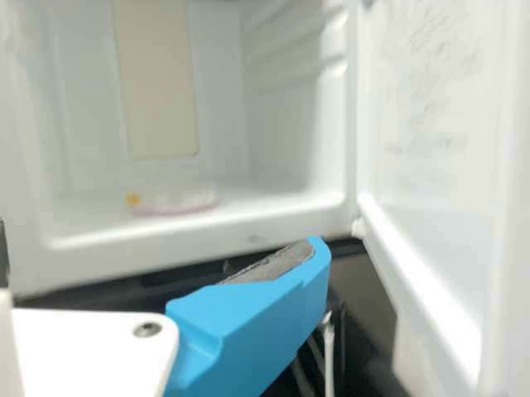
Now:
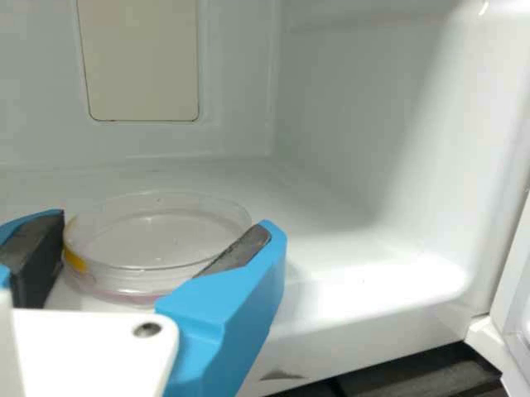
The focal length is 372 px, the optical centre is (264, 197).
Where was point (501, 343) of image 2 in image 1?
[362, 223]
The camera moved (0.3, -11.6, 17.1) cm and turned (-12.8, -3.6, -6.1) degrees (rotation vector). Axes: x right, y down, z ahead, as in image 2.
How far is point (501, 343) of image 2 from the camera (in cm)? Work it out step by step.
In image 1: (362, 223)
Lens distortion: small
With the camera's turn undone = (362, 223) rotated by (12.8, 3.6, 6.1) degrees = (389, 151)
Shift in y = 151 - 343 = -192 px
Pixels from centre = 151 - 197 = -46 px
Depth = (focal length * move down - pixels from centre * move ahead) / shift = (372 * (-11.6) - (-46) * 17.1) / (-192) = (-4315.2 - (-786.6)) / (-192) = -3528.6 / (-192) = 18.4 cm
